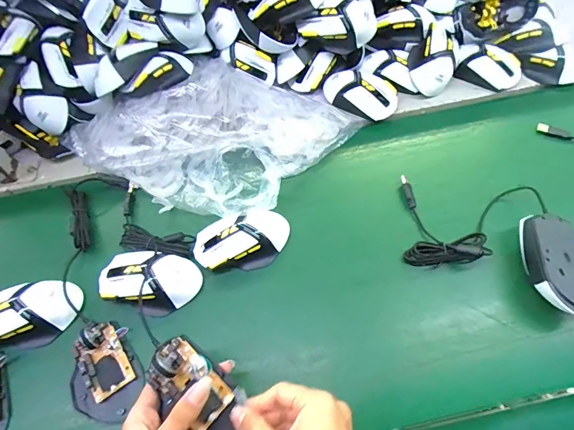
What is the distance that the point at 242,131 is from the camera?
525 millimetres

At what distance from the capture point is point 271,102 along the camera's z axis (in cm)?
53.4

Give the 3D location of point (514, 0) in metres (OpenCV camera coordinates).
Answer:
(0.355, -0.334, 0.562)

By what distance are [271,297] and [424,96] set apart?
392 mm

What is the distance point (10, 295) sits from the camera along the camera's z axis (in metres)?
0.42

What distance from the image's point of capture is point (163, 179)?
51.2 centimetres

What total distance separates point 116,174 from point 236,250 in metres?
0.21

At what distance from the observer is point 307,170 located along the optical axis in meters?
0.51

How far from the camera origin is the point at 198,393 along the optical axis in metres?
0.29

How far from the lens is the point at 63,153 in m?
0.53

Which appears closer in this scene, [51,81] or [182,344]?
[182,344]

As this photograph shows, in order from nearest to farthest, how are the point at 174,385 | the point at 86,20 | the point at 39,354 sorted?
the point at 174,385 < the point at 39,354 < the point at 86,20

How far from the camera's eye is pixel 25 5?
546 mm

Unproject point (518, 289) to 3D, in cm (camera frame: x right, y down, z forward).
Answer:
(27.5, 8.8, 42.8)

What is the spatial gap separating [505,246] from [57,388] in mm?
545

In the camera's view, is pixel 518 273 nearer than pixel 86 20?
Yes

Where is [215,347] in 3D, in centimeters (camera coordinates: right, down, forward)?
(-8.1, 15.1, 40.9)

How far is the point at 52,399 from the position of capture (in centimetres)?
38.8

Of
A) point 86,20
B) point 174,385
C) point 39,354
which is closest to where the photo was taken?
point 174,385

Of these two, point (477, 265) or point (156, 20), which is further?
point (156, 20)

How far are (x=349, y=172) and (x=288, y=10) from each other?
253 mm

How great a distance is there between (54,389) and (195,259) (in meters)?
0.20

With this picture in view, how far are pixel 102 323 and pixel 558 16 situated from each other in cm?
88.5
